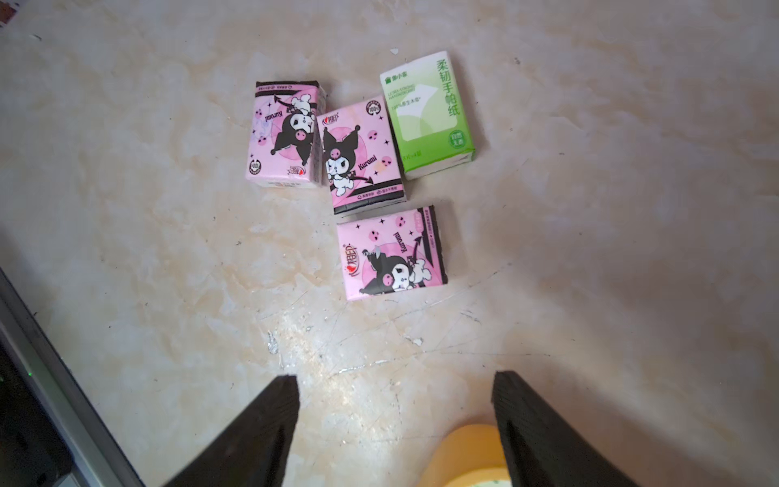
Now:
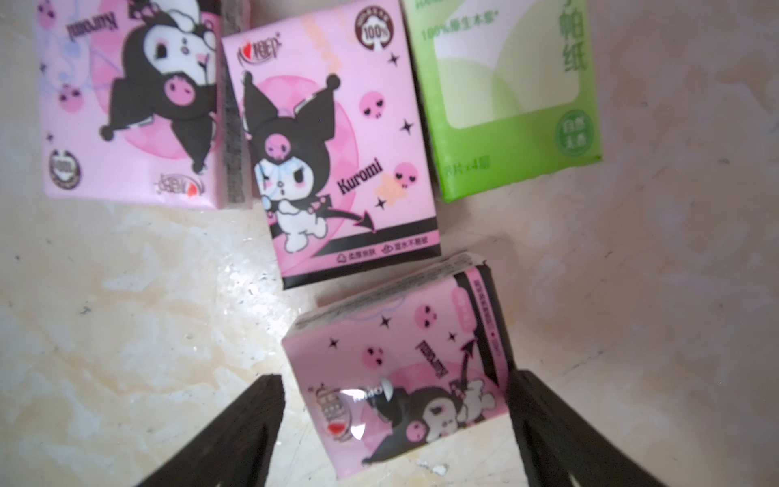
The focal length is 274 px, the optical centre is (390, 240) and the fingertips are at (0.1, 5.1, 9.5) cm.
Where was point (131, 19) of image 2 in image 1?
[287, 112]
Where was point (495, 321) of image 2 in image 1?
[432, 230]
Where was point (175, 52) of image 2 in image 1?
[300, 122]
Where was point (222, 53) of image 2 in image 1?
[316, 121]
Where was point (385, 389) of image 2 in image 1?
[376, 252]
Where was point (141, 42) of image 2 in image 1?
[289, 119]
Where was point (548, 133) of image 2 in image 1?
[445, 139]
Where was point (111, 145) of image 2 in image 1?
[273, 156]
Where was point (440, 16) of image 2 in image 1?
[398, 101]
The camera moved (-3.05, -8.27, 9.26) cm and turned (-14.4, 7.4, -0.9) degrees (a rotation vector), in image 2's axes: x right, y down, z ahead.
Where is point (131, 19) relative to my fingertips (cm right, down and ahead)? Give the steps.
Same point in image 1: (287, 112)
Lens distortion: small
With the camera's turn undone = (287, 112) rotated by (14.4, -7.4, 0.9) degrees = (224, -1)
Parallax in x = 224 − 131 = 93 px
Pixels from centre = 224 − 390 = -166 px
Depth = (focal length × move right − pixels from centre × move ahead) ÷ parallax = (274 × (-3.05) − (-166) × 9.26) ÷ 93 = (-835.7 − (-1537.16)) ÷ 93 = 701.46 ÷ 93 = 7.5 cm
Right of the camera ≈ -7.1 cm
Down from the camera ≈ -5.6 cm
Offset = (right, down, depth) − fingertips = (-7.1, -5.6, 7.5) − (0.1, 5.1, 9.5) = (-7.2, -10.7, -2.0) cm
Is that point where the fingertips would close? no
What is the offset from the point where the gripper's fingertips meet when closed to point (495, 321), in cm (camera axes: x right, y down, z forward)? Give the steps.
Same point in image 1: (432, 230)
Lens distortion: small
With the camera's turn undone = (432, 230) rotated by (14.4, -7.4, 0.9) degrees = (398, 160)
Parallax in y = 160 − 321 = -161 px
Pixels from centre = 160 − 240 = -80 px
Depth = (focal length × move down − pixels from centre × move ahead) ÷ parallax = (274 × (-8.27) − (-80) × 9.26) ÷ (-161) = (-2265.98 − (-740.8)) ÷ (-161) = -1525.18 ÷ (-161) = 9.5 cm
Right of the camera ≈ 3.6 cm
Down from the camera ≈ 2.6 cm
Offset = (right, down, depth) − fingertips = (3.6, 2.6, 9.5) − (0.1, 5.1, 9.5) = (3.5, -2.5, 0.0) cm
Is that point where the fingertips would close? no
